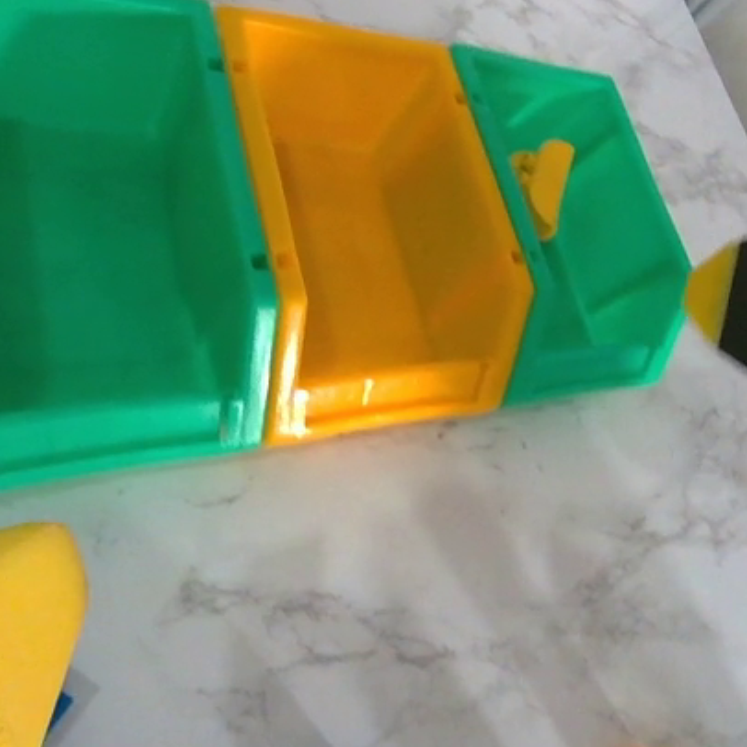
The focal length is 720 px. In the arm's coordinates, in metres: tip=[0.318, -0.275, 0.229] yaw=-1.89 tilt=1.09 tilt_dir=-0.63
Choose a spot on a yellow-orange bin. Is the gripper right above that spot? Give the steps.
Yellow-orange bin: pixel (403, 282)
Going straight down, the gripper lands at: (135, 660)
Error right in the image ≈ 0.098 m
Error up in the image ≈ 0.191 m
Image right, in the arm's axes = (cos(yaw), sin(yaw)) = (cos(-1.89), sin(-1.89)) = (-0.314, -0.949)
Image up, in the arm's axes = (-sin(yaw), cos(yaw)) = (0.949, -0.314)
Move = error right × image right + error up × image up = 0.098 × (-0.314, -0.949) + 0.191 × (0.949, -0.314) = (0.150, -0.153) m
New position = tip + move = (0.318, -0.275) + (0.150, -0.153) = (0.468, -0.428) m
Distance to move = √(0.150² + (-0.153)²) = 0.214 m
Lined up (within 0.02 m)? 0.214 ≥ 0.02, so no
